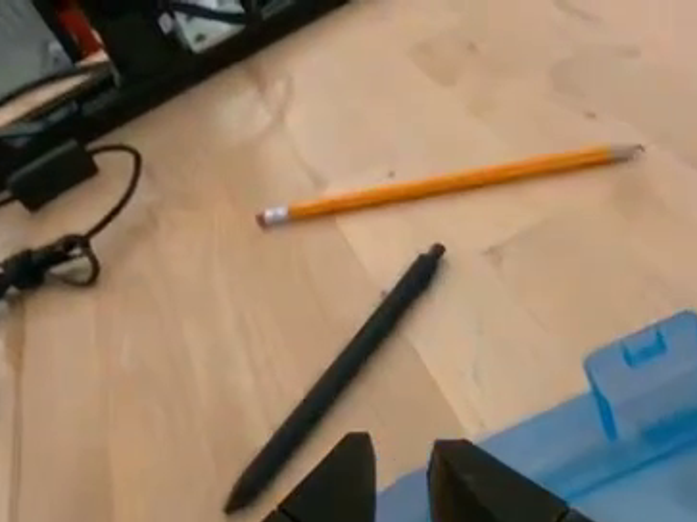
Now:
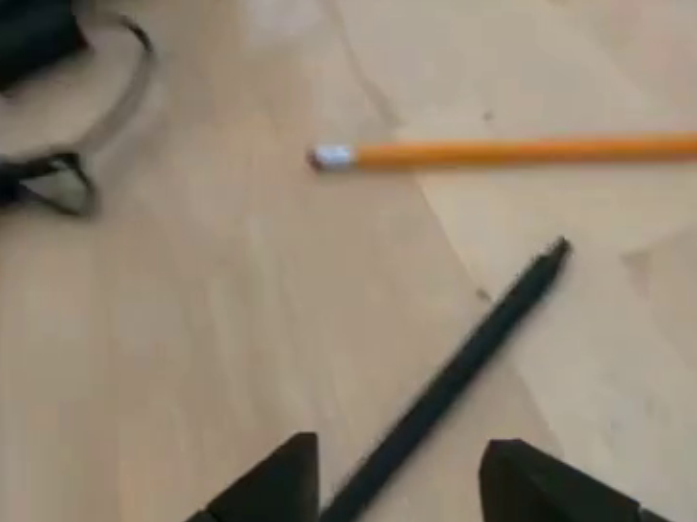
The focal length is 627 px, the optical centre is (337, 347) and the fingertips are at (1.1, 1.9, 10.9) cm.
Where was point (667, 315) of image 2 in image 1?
[515, 286]
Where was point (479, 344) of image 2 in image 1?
[377, 323]
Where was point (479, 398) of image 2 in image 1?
[381, 362]
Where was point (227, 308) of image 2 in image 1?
[196, 333]
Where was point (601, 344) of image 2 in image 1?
[468, 313]
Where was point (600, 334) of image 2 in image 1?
[467, 306]
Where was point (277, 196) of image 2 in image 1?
[234, 249]
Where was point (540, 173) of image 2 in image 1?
[424, 205]
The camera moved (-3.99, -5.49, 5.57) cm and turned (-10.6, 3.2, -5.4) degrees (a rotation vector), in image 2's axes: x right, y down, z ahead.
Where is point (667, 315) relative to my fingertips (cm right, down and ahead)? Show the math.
Match in image 1: (515, 286)
Lens distortion: small
Without the rotation = (515, 286) rotated by (10.6, -3.2, 5.4) degrees = (493, 183)
Shift in x = 493 - 667 = -174 px
Pixels from centre = 493 - 337 = 156 px
Depth = (focal length * move right - pixels from centre * move ahead) / shift = (627 * (-3.99) - 156 * 5.57) / (-174) = (-2501.73 - 868.92) / (-174) = -3370.65 / (-174) = 19.4 cm
Right of the camera = (x - centre x) * depth / focal length = (667 - 337) * 19.4 / 627 = 10.2 cm
Down from the camera = (y - centre y) * depth / focal length = (315 - 347) * 19.4 / 627 = -1.0 cm
From the fingertips = (right, down, depth) - fingertips = (10.2, -1.0, 19.4) - (1.1, 1.9, 10.9) = (9.1, -2.9, 8.5) cm
Between the fingers? no
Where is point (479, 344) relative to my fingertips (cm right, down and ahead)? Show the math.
Match in image 1: (377, 323)
Lens distortion: small
Without the rotation = (377, 323) rotated by (10.6, -3.2, 5.4) degrees = (350, 207)
Shift in y = 207 - 344 = -137 px
Pixels from centre = 207 - 347 = -140 px
Depth = (focal length * move down - pixels from centre * move ahead) / shift = (627 * (-5.49) - (-140) * 5.57) / (-137) = (-3442.23 - (-779.8)) / (-137) = -2662.43 / (-137) = 19.4 cm
Right of the camera = (x - centre x) * depth / focal length = (479 - 337) * 19.4 / 627 = 4.4 cm
Down from the camera = (y - centre y) * depth / focal length = (344 - 347) * 19.4 / 627 = -0.1 cm
From the fingertips = (right, down, depth) - fingertips = (4.4, -0.1, 19.4) - (1.1, 1.9, 10.9) = (3.3, -2.0, 8.5) cm
Between the fingers? no
